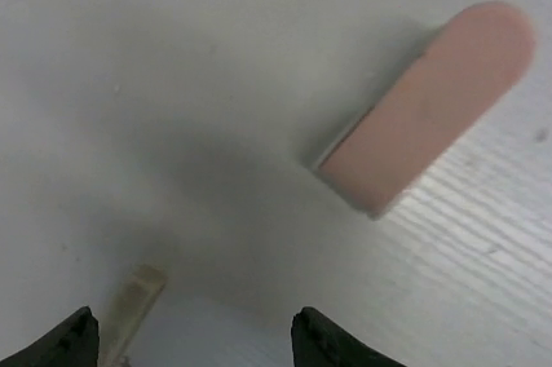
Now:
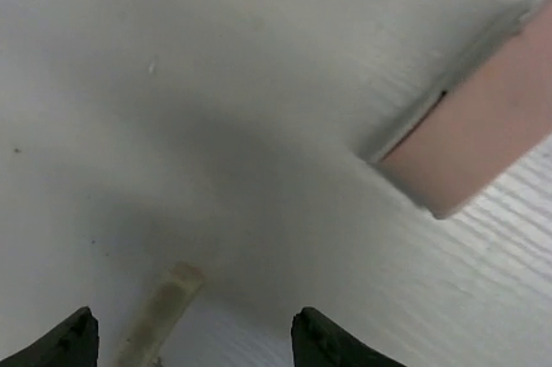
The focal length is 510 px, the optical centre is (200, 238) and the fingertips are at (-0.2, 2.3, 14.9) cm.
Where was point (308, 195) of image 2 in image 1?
[258, 201]
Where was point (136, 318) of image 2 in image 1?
[103, 318]
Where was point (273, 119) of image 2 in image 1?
[226, 132]
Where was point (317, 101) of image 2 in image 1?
[264, 115]
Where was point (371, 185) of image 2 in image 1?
[313, 190]
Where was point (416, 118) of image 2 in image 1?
[347, 129]
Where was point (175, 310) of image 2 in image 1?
[139, 310]
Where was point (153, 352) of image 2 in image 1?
[118, 351]
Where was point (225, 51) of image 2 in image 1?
[185, 72]
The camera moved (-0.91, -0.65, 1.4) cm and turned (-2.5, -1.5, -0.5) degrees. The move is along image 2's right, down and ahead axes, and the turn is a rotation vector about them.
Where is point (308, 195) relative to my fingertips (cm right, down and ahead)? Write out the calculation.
Match in image 1: (258, 201)
Lens distortion: small
With the camera's turn undone = (258, 201) rotated by (2.5, 1.5, 0.5) degrees = (272, 179)
Shift in x = 272 − 308 = -36 px
Pixels from centre = 272 − 200 = 72 px
Depth = (focal length × move right − pixels from centre × move ahead) / shift = (510 × (-0.91) − 72 × 1.4) / (-36) = (-464.1 − 100.8) / (-36) = -564.9 / (-36) = 15.7 cm
Right of the camera = (x − centre x) × depth / focal length = (308 − 200) × 15.7 / 510 = 3.3 cm
Down from the camera = (y − centre y) × depth / focal length = (195 − 238) × 15.7 / 510 = -1.3 cm
From the fingertips = (right, down, depth) − fingertips = (3.3, -1.3, 15.7) − (-0.2, 2.3, 14.9) = (3.5, -3.6, 0.8) cm
Between the fingers? no
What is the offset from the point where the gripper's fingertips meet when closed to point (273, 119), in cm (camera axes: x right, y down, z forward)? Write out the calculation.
Match in image 1: (226, 132)
Lens distortion: small
With the camera's turn undone = (226, 132) rotated by (2.5, 1.5, 0.5) degrees = (241, 109)
Shift in x = 241 − 273 = -32 px
Pixels from centre = 241 − 200 = 41 px
Depth = (focal length × move right − pixels from centre × move ahead) / shift = (510 × (-0.91) − 41 × 1.4) / (-32) = (-464.1 − 57.4) / (-32) = -521.5 / (-32) = 16.3 cm
Right of the camera = (x − centre x) × depth / focal length = (273 − 200) × 16.3 / 510 = 2.3 cm
Down from the camera = (y − centre y) × depth / focal length = (119 − 238) × 16.3 / 510 = -3.8 cm
From the fingertips = (right, down, depth) − fingertips = (2.3, -3.8, 16.3) − (-0.2, 2.3, 14.9) = (2.5, -6.1, 1.4) cm
Between the fingers? no
